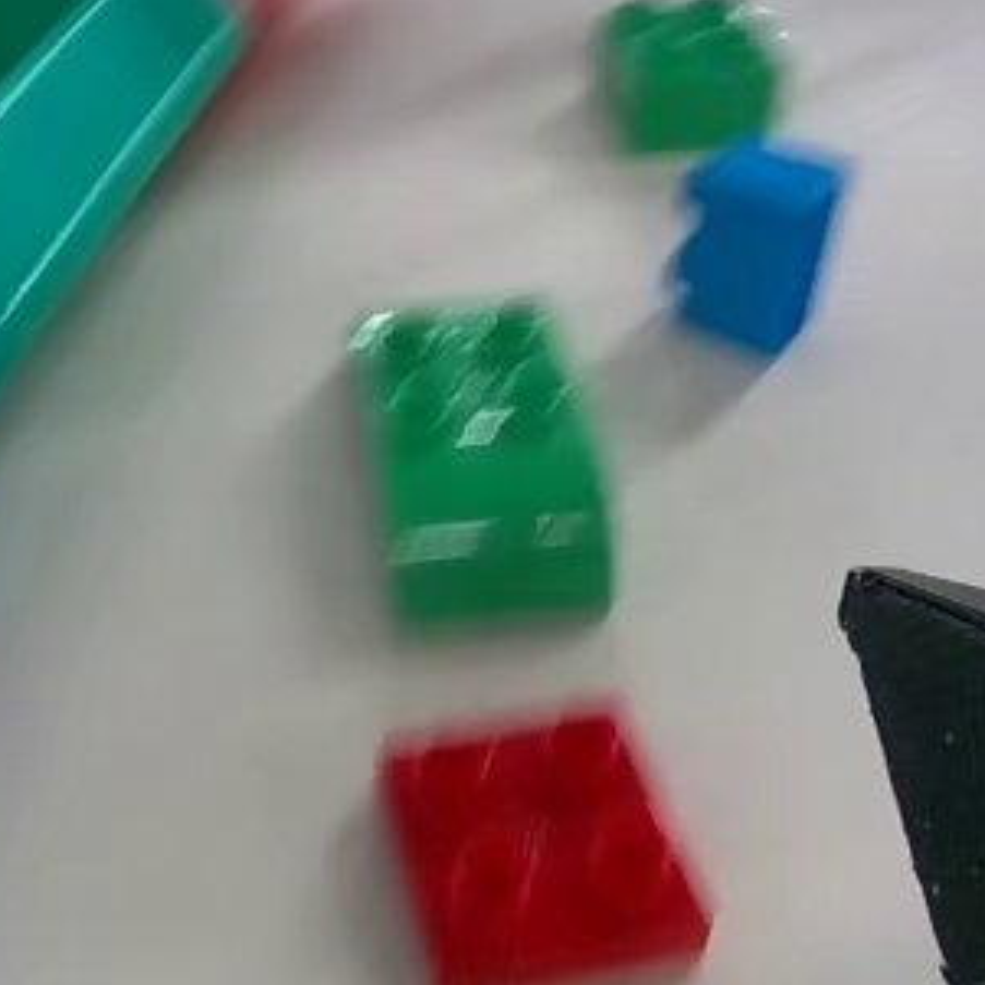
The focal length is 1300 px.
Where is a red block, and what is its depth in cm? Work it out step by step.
Location: (541, 852)
Edge pixels: (404, 880), (671, 828)
Size in the image = √((671 − 404)² + (880 − 828)²) = 272 px
Actual size ≈ 3.1 cm
Distance from the camera = focal length × actual size / size in the image = 1300 × 3.1 / 272 = 14.8 cm
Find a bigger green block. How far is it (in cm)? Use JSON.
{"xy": [482, 449], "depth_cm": 19.1}
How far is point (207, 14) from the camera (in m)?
0.265
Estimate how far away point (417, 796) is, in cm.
15.7
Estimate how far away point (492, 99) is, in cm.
30.2
